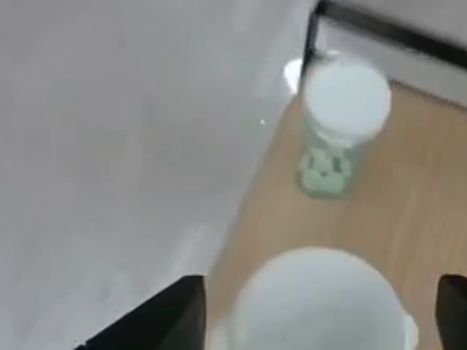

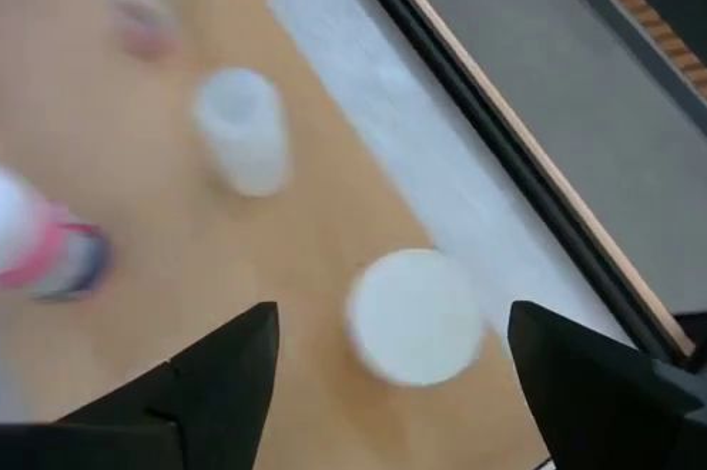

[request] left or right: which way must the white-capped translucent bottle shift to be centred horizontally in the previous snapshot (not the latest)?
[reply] left
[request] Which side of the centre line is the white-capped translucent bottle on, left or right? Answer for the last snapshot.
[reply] left
